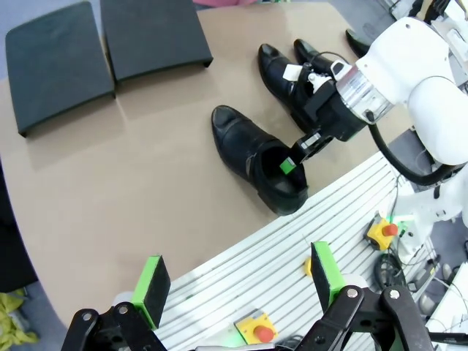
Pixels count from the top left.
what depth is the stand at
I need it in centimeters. 40.4 centimetres
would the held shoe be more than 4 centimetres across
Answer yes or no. Yes
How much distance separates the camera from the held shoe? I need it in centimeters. 45.8 centimetres
